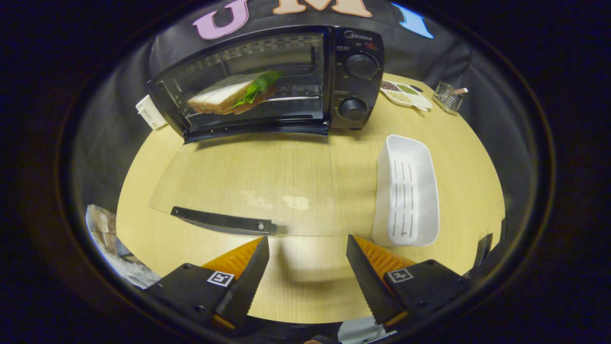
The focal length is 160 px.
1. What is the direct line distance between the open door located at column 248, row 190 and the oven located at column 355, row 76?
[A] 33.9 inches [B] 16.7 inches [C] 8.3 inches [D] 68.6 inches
C
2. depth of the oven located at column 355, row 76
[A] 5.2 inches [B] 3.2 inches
A
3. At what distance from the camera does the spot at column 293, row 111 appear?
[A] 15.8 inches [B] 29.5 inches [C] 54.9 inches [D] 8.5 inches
D
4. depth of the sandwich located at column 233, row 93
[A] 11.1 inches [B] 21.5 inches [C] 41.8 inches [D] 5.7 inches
D
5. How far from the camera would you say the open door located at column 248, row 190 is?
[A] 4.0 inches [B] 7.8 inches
B
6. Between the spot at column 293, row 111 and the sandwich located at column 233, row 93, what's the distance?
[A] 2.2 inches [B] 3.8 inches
B
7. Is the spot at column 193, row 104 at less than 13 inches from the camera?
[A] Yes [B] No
A
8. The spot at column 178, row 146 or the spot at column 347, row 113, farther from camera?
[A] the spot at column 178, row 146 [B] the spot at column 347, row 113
A
